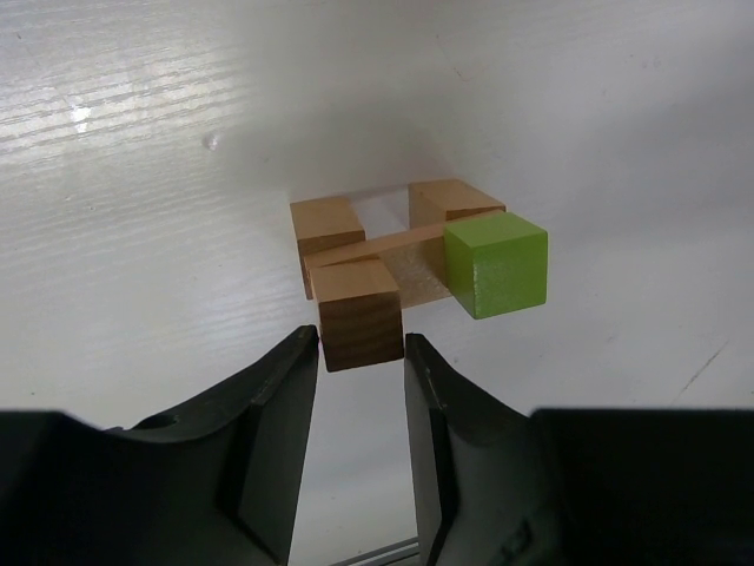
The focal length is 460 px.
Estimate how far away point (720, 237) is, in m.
0.27
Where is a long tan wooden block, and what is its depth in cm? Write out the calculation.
Position in the image: (325, 223)
Endpoints: (298, 251), (364, 239)
Span in pixels = √((364 − 298)² + (251 − 239)²) = 67 px
Actual span ≈ 2.4 cm
Distance from the camera = focal length × actual span / span in pixels = 460 × 2.4 / 67 = 16.5 cm
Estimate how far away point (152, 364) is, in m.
0.22
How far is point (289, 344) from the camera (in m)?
0.13
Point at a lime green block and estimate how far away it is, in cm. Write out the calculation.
Position in the image: (496, 254)
Endpoints: (447, 271), (546, 258)
Span in pixels = √((546 − 447)² + (271 − 258)²) = 100 px
Actual span ≈ 3.2 cm
Distance from the camera = focal length × actual span / span in pixels = 460 × 3.2 / 100 = 14.7 cm
